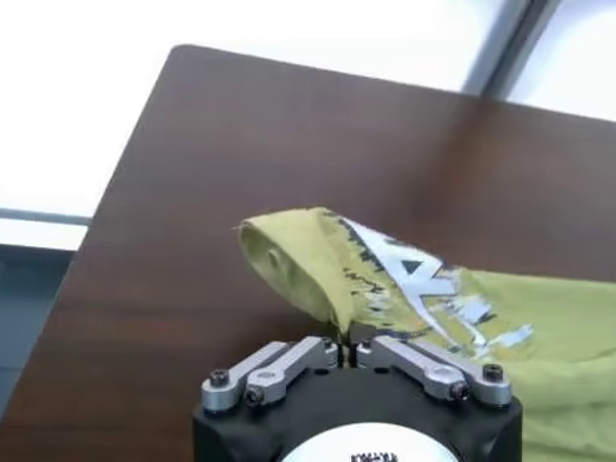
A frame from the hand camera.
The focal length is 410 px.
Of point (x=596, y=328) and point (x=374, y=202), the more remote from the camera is point (x=374, y=202).
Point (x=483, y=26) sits 689 mm from the camera.
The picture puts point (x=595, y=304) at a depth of 329 mm.
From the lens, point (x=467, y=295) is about 316 mm away.
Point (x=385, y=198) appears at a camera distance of 401 mm.
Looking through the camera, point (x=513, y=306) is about 318 mm away.
